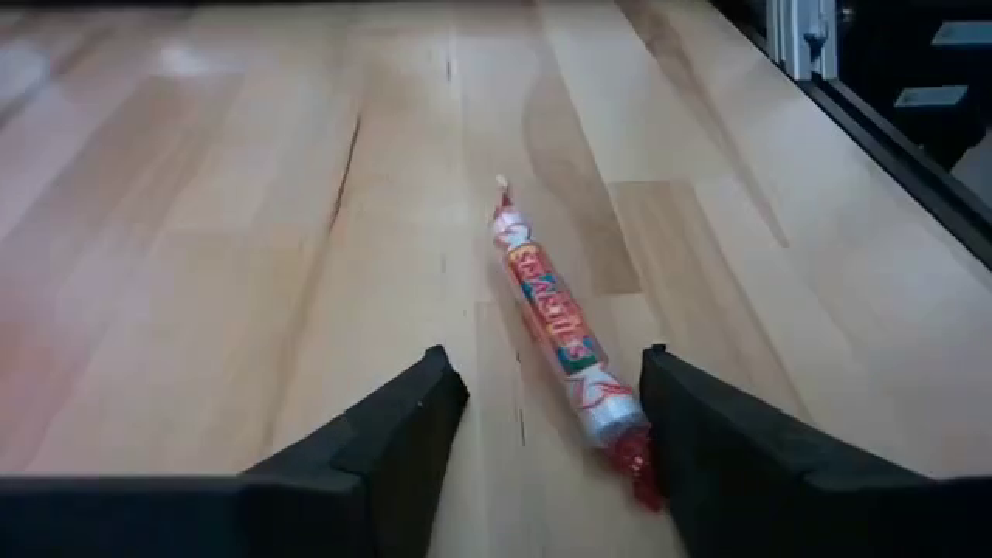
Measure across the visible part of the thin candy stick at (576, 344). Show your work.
Real size ≈ 1.1 cm
Endpoints: (551, 358), (594, 335)
Size in pixels = √((594 - 551)² + (358 - 335)²) = 49 px
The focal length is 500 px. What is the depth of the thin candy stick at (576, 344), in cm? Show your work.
Distance = focal length · real size / size in pixels = 500 · 1.1 / 49 = 11.2 cm
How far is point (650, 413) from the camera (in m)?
0.10
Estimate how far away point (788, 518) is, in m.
0.06
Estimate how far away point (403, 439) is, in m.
0.07
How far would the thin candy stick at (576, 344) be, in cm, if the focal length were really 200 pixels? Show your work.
Distance = focal length · real size / size in pixels = 200 · 1.1 / 49 = 4.5 cm
